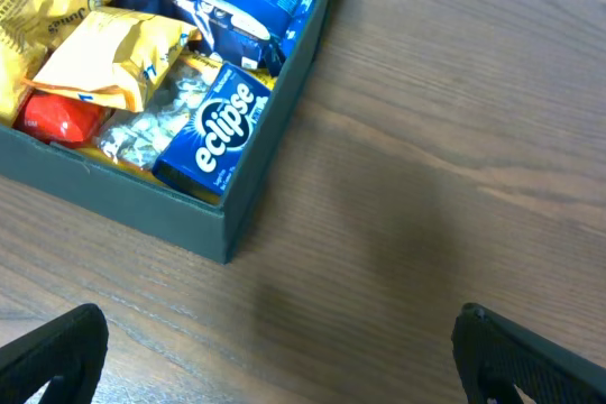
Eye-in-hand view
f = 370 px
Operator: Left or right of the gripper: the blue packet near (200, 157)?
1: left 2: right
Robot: 1: left
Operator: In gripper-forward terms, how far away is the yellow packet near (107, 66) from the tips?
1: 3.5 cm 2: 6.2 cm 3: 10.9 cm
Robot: 3: 10.9 cm
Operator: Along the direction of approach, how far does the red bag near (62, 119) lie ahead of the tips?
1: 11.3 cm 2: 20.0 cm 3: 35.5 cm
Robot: 1: 11.3 cm
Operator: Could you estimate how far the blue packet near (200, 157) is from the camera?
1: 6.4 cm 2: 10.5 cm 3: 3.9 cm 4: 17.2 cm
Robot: 4: 17.2 cm
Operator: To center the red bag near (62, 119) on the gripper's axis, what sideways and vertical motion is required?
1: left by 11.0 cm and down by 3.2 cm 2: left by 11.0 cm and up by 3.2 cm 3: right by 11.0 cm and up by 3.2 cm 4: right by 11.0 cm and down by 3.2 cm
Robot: 2: left by 11.0 cm and up by 3.2 cm
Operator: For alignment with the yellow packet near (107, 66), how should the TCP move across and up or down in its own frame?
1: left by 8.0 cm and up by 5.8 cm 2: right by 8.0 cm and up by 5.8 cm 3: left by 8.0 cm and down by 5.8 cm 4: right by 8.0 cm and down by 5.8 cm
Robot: 1: left by 8.0 cm and up by 5.8 cm
